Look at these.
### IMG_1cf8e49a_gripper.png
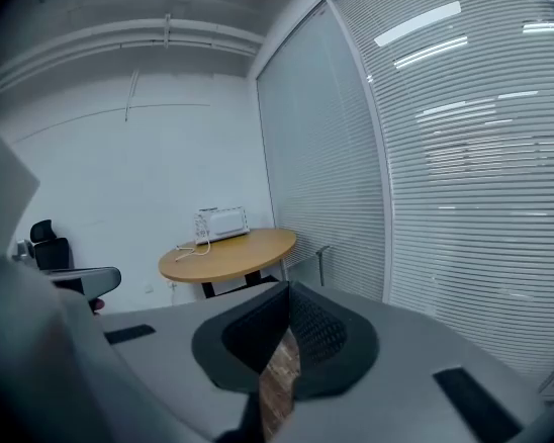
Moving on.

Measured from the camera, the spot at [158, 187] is 48.0 inches away.
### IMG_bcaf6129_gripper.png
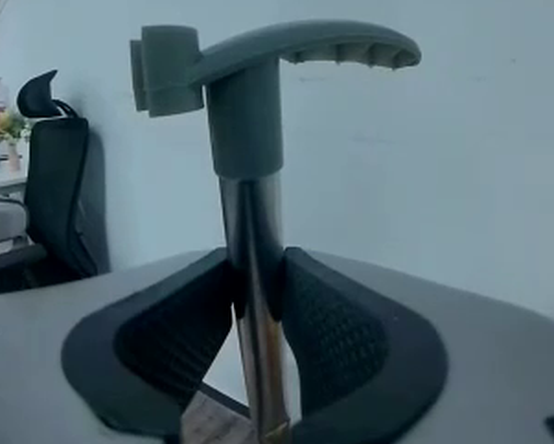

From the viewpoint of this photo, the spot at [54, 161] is 32.8 inches away.
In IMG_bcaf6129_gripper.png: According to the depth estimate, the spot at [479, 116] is 12.7 inches from the camera.
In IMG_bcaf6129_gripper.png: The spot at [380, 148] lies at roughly 16.1 inches from the camera.
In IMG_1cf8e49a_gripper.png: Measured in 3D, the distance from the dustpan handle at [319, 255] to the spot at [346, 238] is 9.0 inches.
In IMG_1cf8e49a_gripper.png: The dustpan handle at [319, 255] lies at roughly 36.9 inches from the camera.
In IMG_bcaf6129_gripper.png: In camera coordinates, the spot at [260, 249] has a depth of 3.7 inches.
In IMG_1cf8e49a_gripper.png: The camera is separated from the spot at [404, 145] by 16.1 inches.
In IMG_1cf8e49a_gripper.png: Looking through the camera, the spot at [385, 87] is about 15.1 inches away.
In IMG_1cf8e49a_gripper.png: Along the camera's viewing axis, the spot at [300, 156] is 37.7 inches out.
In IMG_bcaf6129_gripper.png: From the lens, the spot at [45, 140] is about 33.5 inches away.
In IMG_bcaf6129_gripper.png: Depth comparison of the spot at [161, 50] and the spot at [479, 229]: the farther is the spot at [479, 229].
